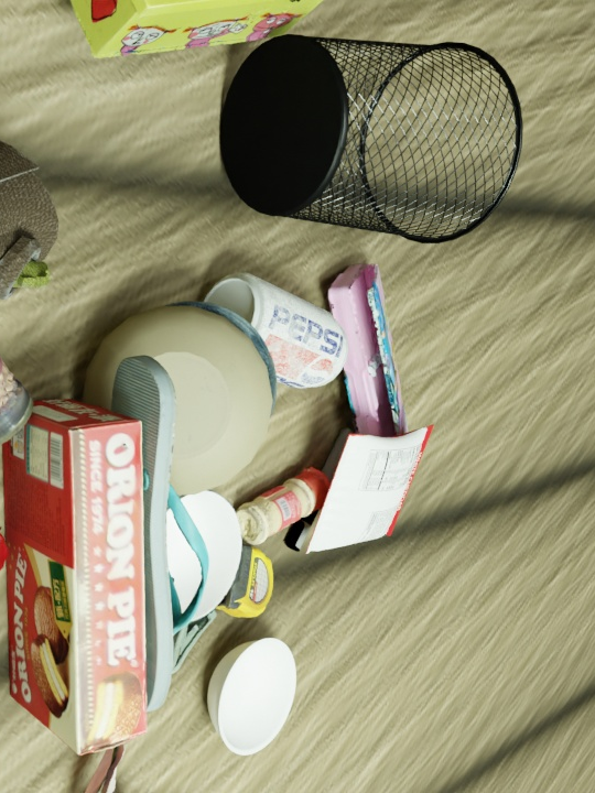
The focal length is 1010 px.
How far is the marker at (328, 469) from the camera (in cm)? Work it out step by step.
Edges: (352, 431), (290, 549)
True size parallel to the image plane ≈ 13.6 cm
Apparent size = √((352 − 290)² + (549 − 431)²) = 133 px
Depth = focal length × true size / apparent size = 1010 × 13.6 / 133 = 103.3 cm
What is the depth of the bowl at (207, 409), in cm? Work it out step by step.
Edges: (116, 326), (252, 460)
True size parallel to the image plane ≈ 14.8 cm
Apparent size = √((252 − 116)² + (460 − 326)²) = 191 px
Depth = focal length × true size / apparent size = 1010 × 14.8 / 191 = 78.3 cm
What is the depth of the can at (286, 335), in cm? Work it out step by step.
Edges: (237, 274), (334, 379)
True size parallel to the image plane ≈ 12.8 cm
Apparent size = √((334 − 237)² + (379 − 274)²) = 143 px
Depth = focal length × true size / apparent size = 1010 × 12.8 / 143 = 90.4 cm
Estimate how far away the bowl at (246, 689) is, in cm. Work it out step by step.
Edges: (251, 641), (251, 755)
True size parallel to the image plane ≈ 10.9 cm
Apparent size = 755 − 641 = 114 px
Depth = focal length × true size / apparent size = 1010 × 10.9 / 114 = 96.6 cm
